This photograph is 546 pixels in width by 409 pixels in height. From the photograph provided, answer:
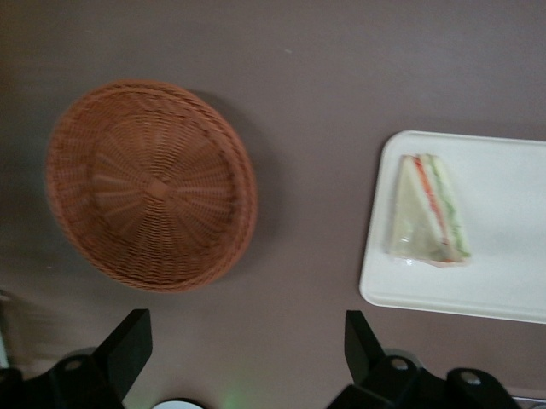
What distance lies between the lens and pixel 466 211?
1.498ft

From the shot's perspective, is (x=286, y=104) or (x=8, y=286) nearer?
(x=286, y=104)

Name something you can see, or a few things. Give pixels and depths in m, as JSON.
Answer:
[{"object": "round reddish-brown basket", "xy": [153, 182], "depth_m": 0.483}, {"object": "cream tray", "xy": [503, 281], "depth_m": 0.484}, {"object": "sandwich", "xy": [429, 213], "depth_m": 0.461}]

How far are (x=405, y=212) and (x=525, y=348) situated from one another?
0.996ft

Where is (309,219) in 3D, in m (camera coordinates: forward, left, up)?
(0.485, -0.050, -0.015)

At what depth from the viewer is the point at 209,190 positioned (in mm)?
475

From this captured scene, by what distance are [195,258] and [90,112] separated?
0.243 meters

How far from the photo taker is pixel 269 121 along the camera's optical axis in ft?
1.469

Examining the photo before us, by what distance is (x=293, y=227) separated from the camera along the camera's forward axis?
19.37 inches

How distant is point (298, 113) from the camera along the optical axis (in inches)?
17.36

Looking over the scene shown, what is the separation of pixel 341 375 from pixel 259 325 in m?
0.168

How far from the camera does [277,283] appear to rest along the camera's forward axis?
523 millimetres

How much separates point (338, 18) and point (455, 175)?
0.254 meters

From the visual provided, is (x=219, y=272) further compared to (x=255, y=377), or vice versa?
(x=255, y=377)

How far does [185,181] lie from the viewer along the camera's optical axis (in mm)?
476

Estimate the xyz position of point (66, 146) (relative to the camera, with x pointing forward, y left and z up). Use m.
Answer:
(0.450, 0.286, 0.086)

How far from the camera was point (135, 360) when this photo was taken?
0.131 m

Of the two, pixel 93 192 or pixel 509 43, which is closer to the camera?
pixel 509 43
